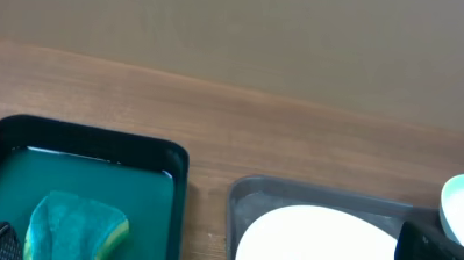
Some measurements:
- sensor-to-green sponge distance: 10.9 in
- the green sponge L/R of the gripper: Left
